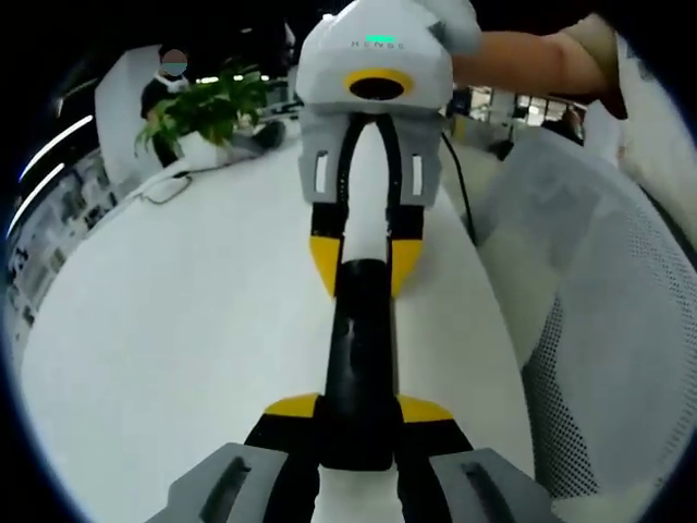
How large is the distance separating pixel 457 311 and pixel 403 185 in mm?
102

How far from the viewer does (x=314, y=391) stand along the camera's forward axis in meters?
0.127

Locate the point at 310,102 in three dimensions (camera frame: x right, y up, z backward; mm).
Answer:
(-26, 97, -95)

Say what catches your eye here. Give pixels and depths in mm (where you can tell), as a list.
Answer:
- white table (162, 349)
- black cable (462, 186)
- long black remote control (359, 349): 124 mm
- white mesh chair (610, 305)
- green plant (207, 110): 342 mm

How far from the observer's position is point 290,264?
0.207 m

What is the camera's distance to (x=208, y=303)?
0.173 metres

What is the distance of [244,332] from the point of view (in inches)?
6.10

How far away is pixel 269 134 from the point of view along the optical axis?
525 mm

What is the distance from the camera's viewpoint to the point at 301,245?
0.226m

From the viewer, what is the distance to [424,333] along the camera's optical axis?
0.154 metres

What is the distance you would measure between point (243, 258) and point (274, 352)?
0.117 meters

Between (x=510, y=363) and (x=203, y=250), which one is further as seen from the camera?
(x=203, y=250)

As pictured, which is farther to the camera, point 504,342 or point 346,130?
point 504,342

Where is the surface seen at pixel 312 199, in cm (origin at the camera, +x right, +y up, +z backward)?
(-3.0, 5.1, -13.6)

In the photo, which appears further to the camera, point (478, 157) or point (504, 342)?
point (478, 157)

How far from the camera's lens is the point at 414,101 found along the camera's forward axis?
8.9 cm

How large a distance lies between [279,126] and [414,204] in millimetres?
627

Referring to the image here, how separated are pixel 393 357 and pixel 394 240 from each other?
0.249 ft
